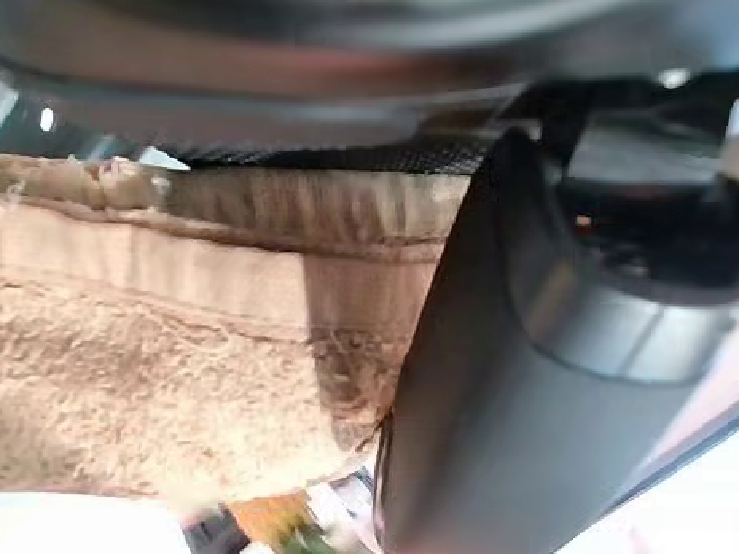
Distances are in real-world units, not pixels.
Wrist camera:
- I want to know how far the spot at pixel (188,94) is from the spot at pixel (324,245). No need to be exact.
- 0.05 m
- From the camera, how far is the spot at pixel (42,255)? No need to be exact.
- 0.10 m
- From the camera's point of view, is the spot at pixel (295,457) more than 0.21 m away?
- no
